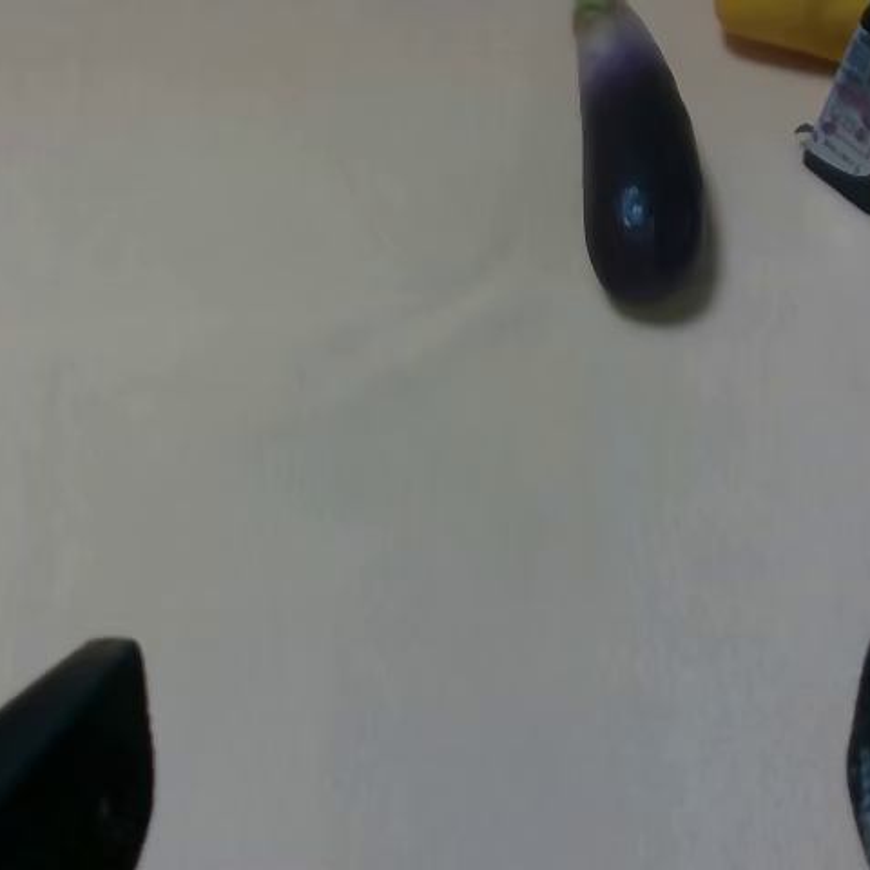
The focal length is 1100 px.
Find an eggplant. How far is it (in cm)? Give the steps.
Position in the image: (642, 167)
Opposite edges: (584, 153), (694, 147)
Span in pixels = √((694 − 584)² + (153 − 147)²) = 110 px
Physical span ≈ 3.6 cm
Distance = focal length × physical span ÷ span in pixels = 1100 × 3.6 ÷ 110 = 36.0 cm
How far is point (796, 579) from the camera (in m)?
0.33
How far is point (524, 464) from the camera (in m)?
0.35
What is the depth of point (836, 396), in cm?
36.4
